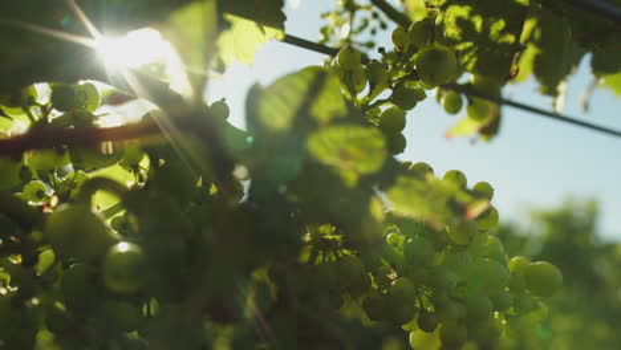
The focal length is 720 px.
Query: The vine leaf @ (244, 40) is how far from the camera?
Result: about 289 millimeters
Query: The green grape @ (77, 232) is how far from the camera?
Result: about 161 millimeters
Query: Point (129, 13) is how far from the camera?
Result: about 229 millimeters
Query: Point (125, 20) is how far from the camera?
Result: about 230 millimeters
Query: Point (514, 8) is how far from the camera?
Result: about 297 millimeters
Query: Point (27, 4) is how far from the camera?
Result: about 204 millimeters
